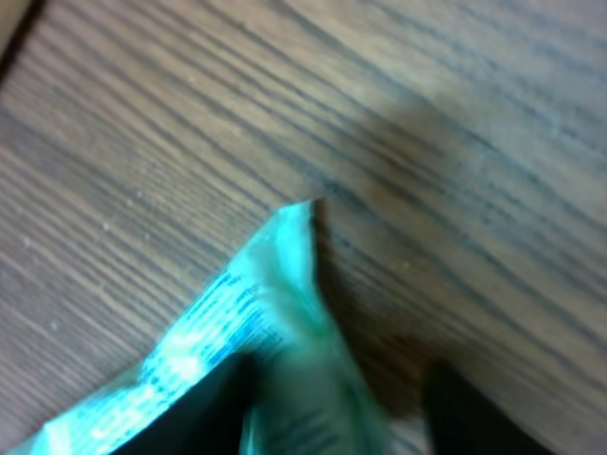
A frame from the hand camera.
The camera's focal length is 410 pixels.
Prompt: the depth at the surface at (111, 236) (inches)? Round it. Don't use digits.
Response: Five inches

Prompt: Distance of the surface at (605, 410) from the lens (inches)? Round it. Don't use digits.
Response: Four inches

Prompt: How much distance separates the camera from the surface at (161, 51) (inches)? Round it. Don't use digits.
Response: Five inches

